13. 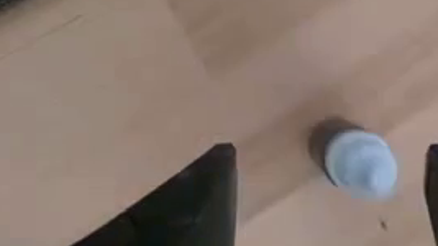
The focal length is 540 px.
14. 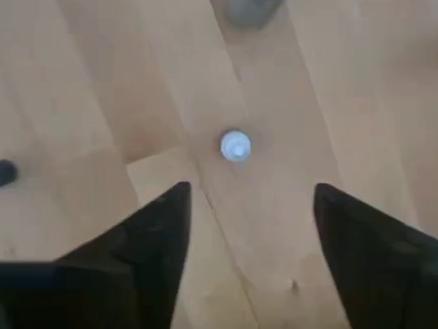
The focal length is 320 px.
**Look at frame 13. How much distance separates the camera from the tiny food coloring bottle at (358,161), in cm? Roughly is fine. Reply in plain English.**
15 cm, roughly.

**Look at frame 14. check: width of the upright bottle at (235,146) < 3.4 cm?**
yep

